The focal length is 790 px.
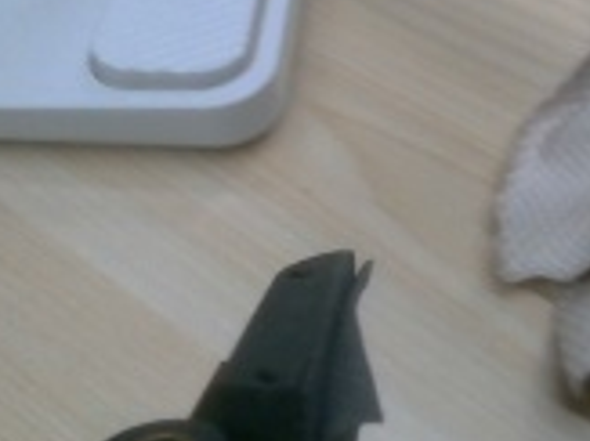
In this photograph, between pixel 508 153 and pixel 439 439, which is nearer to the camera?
pixel 439 439

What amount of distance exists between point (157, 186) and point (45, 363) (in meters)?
0.050

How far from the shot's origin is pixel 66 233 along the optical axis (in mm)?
196

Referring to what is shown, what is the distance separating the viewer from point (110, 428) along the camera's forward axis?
0.543 ft

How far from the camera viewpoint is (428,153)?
20.2cm

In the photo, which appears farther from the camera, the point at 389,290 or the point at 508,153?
the point at 508,153

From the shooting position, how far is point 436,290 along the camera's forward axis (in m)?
0.177

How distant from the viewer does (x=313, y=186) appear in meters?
0.199

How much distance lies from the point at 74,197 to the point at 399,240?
0.079 meters

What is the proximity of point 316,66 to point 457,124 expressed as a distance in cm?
4.4

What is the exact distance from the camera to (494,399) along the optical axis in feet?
0.527

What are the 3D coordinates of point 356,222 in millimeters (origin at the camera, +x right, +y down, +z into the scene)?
(16, 1, 191)

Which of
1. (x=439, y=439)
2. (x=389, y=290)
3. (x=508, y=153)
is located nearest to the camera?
(x=439, y=439)

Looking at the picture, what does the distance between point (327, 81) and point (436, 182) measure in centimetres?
4.6

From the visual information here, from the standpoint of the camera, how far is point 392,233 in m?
0.188

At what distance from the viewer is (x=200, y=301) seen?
0.182m

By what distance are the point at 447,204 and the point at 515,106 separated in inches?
1.57

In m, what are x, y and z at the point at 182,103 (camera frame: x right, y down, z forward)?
(-0.025, -0.028, 0.196)

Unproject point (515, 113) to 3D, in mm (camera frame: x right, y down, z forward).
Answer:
(60, -29, 209)

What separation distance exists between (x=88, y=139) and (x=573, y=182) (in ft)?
0.395

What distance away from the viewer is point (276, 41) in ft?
0.676

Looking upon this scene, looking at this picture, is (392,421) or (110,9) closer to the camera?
(392,421)

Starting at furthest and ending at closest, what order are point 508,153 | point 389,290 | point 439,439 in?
point 508,153, point 389,290, point 439,439
